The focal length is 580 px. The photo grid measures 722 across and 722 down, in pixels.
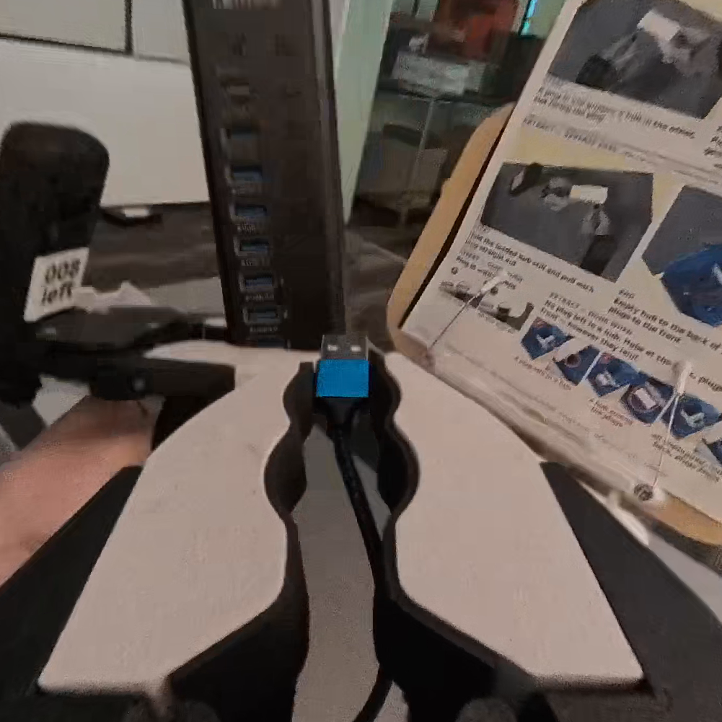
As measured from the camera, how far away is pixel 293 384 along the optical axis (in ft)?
0.381

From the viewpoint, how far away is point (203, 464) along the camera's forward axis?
93mm

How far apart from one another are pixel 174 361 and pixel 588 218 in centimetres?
34.8

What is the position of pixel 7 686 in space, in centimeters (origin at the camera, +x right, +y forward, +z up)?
(-3.9, 6.0, -3.6)

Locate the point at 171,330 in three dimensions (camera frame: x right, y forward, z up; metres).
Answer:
(-0.089, 0.269, 0.013)

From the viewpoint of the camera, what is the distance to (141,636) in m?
0.065

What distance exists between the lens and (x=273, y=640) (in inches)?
2.69

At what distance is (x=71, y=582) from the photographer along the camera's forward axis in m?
0.072

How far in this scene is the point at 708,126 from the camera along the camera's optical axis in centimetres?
40.8

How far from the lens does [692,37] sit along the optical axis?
41.6 centimetres

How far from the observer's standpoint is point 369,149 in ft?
12.832

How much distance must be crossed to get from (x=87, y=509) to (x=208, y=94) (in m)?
0.177

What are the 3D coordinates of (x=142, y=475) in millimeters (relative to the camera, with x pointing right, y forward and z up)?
(-35, 90, -19)

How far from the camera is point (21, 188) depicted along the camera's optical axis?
0.744 ft
